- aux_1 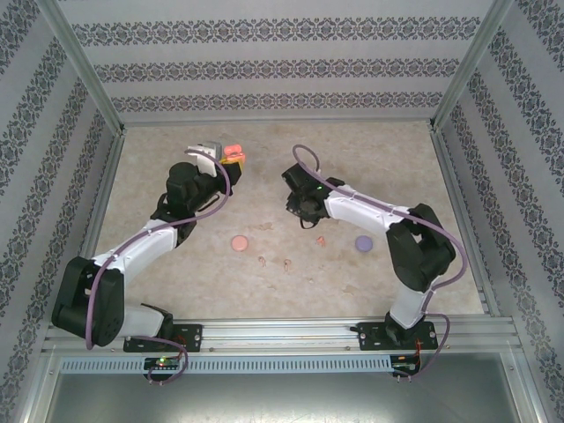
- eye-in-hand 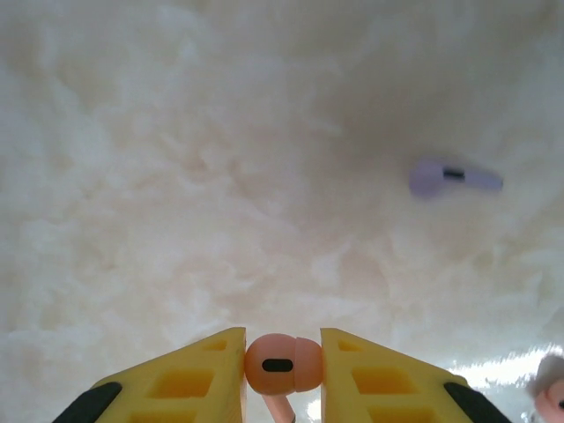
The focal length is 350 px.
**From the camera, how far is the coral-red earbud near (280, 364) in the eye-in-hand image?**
around 81 mm

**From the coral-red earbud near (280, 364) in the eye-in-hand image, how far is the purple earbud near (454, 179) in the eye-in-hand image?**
around 91 mm

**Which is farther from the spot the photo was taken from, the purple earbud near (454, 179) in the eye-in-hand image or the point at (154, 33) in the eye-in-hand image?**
the point at (154, 33) in the eye-in-hand image

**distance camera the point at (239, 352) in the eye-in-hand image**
around 77 mm

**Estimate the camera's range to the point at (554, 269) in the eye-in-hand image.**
around 129 mm

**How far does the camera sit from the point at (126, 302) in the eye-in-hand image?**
around 205 mm

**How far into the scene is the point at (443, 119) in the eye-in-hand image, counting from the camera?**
around 136 mm

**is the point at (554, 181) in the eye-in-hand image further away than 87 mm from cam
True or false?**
true

